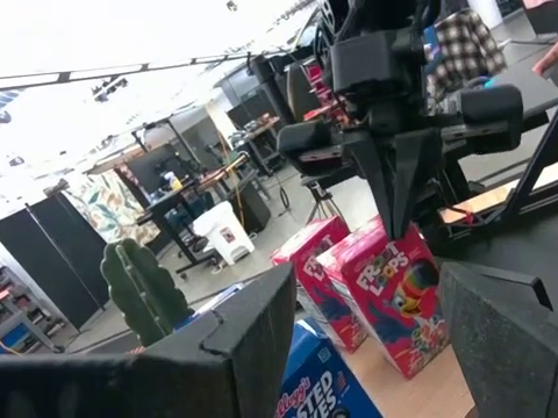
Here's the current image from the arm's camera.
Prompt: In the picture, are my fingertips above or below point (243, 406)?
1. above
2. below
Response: 1.

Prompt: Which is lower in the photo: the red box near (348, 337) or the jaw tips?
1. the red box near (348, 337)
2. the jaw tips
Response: 1.

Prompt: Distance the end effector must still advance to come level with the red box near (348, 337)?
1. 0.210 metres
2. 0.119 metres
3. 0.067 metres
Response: 1.

